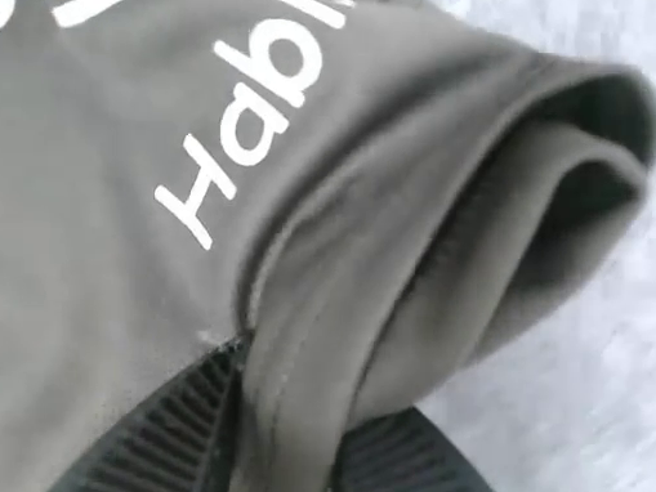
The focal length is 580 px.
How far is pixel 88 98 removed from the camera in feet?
0.445

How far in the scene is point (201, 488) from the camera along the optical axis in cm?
8.7

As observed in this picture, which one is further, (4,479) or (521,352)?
(521,352)

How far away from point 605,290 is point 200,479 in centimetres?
15.5

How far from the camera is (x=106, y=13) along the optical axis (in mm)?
131

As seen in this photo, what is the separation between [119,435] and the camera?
3.64 inches

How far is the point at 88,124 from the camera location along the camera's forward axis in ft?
0.450

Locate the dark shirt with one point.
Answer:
[159,168]

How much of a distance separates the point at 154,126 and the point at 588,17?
4.85 inches

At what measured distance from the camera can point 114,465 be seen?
87 mm

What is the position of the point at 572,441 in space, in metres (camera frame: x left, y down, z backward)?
(-0.088, 0.070, -0.209)

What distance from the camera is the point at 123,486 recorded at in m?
0.084

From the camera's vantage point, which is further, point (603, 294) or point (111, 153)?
point (603, 294)

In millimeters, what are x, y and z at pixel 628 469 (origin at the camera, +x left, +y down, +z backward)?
(-114, 85, -219)

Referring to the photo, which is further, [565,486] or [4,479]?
[565,486]

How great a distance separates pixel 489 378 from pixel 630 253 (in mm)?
62

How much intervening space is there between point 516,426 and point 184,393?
13.6 cm

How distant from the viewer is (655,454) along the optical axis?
221 millimetres
